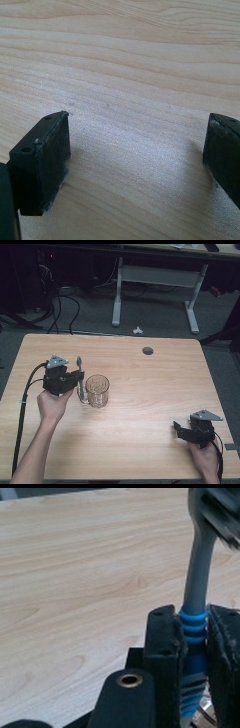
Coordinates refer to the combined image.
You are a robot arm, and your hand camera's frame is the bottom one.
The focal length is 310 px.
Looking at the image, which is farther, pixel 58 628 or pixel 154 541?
pixel 154 541

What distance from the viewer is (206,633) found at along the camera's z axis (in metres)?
0.100

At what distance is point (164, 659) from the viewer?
0.255 ft

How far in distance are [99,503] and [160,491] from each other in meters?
0.096

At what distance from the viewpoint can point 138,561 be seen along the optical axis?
0.344m

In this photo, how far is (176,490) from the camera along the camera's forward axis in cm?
45.4

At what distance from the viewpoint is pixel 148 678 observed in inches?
2.86

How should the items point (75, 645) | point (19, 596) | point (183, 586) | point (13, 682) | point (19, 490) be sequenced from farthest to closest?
point (19, 490), point (183, 586), point (19, 596), point (75, 645), point (13, 682)

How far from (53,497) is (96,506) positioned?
0.054m

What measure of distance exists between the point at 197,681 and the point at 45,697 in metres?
0.164

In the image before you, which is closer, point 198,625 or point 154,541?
point 198,625

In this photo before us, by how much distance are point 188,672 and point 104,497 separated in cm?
36.2

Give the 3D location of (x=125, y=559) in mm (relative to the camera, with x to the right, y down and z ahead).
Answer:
(7, -53, 344)

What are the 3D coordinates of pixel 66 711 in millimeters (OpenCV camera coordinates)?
(-38, 75, 231)

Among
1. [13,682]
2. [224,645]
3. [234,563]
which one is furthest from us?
[234,563]

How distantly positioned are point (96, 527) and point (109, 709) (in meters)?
0.333

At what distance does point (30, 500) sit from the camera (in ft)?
1.298

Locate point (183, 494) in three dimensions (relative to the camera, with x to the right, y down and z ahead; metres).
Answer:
(0.093, -0.165, 0.449)

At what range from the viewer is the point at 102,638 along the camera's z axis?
27.5 cm

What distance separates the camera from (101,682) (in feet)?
0.812

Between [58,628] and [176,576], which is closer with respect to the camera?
[58,628]

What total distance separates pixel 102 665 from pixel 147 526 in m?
0.204

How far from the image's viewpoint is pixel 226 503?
71mm
